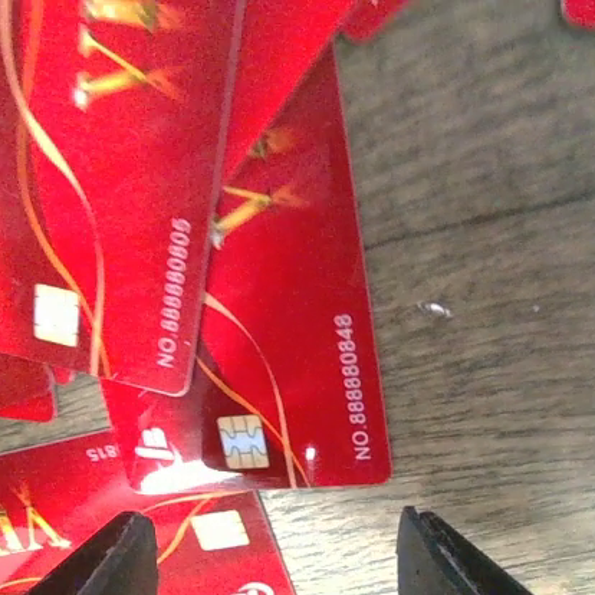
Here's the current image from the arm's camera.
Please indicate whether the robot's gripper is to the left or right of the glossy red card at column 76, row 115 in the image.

Right.

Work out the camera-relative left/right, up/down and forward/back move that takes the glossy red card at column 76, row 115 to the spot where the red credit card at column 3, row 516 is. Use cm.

Left: 2.9 cm, down: 7.8 cm, forward: 3.5 cm.

